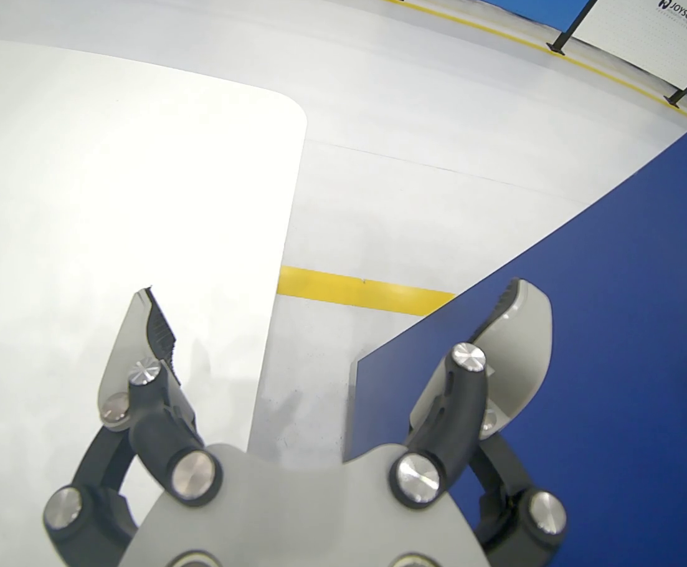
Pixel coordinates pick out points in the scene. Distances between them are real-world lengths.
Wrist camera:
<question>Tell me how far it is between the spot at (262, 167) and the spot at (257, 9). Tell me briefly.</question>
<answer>About 2.00 meters, straight-line.</answer>
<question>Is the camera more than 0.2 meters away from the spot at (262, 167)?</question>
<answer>yep</answer>
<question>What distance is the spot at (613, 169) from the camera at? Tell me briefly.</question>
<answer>1.68 meters.</answer>
